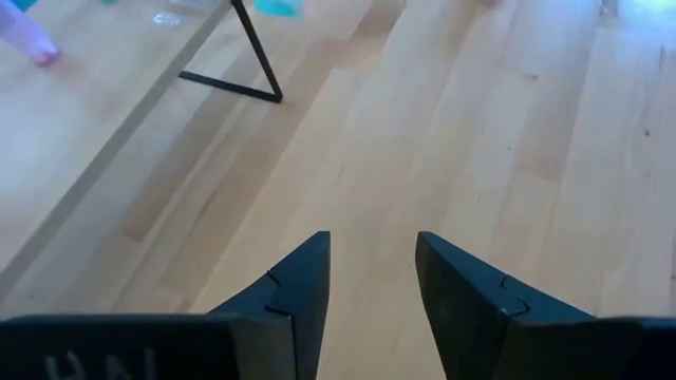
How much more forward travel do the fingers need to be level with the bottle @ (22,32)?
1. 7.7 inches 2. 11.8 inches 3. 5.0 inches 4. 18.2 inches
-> 1.
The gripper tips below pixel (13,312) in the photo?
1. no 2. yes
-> 1.
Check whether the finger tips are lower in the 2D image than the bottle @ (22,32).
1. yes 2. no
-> 1.
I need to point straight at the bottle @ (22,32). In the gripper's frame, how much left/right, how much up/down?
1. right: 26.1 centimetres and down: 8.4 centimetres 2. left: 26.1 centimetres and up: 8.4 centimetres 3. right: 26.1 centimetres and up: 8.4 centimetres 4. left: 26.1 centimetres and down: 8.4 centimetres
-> 2.
